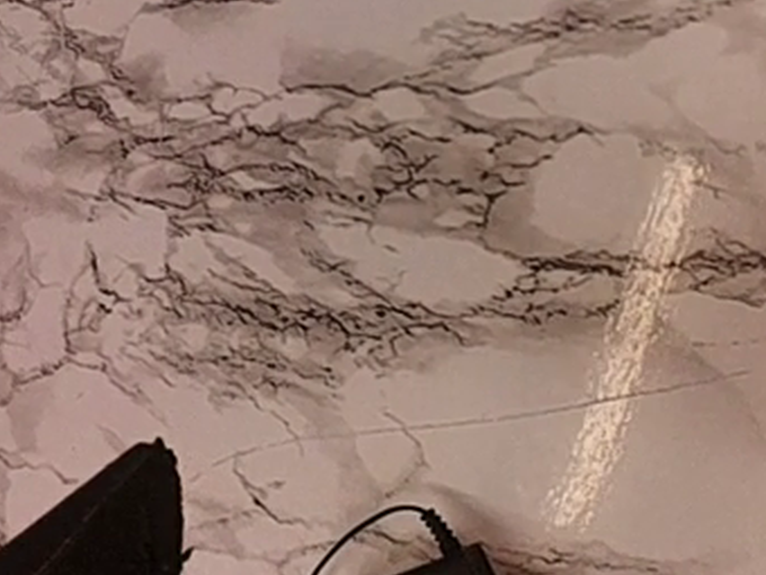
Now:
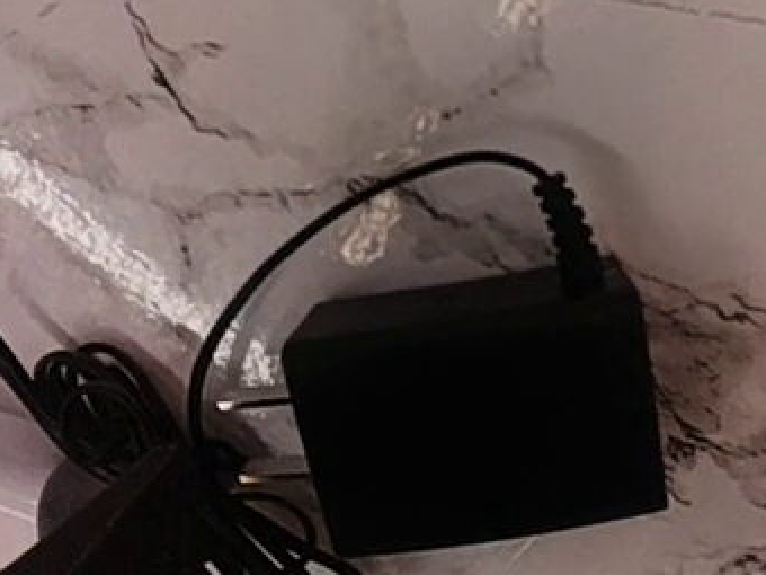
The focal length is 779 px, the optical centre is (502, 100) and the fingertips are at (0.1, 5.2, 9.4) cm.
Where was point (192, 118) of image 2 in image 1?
[275, 517]
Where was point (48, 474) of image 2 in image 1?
out of view
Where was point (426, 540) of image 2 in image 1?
out of view
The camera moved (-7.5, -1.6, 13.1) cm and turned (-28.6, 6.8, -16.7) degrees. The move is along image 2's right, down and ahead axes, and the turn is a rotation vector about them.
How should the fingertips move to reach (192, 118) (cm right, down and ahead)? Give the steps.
In image 1: (275, 517)
Lens distortion: too large to triangulate
Depth: about 12.0 cm
Right of the camera: about -5.0 cm
Down from the camera: about 0.3 cm
From the fingertips = (right, down, depth) - fingertips = (-5.0, 0.3, 12.0) - (0.1, 5.2, 9.4) = (-5.1, -4.9, 2.6) cm
Would closing now pinch that exact spot? no
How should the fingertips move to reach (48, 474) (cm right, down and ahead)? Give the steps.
In image 1: out of view, so can't triangulate
Depth: about 10.1 cm
Right of the camera: about -7.3 cm
Down from the camera: about 6.0 cm
From the fingertips = (right, down, depth) - fingertips = (-7.3, 6.0, 10.1) - (0.1, 5.2, 9.4) = (-7.4, 0.8, 0.7) cm
Would closing now pinch that exact spot? no
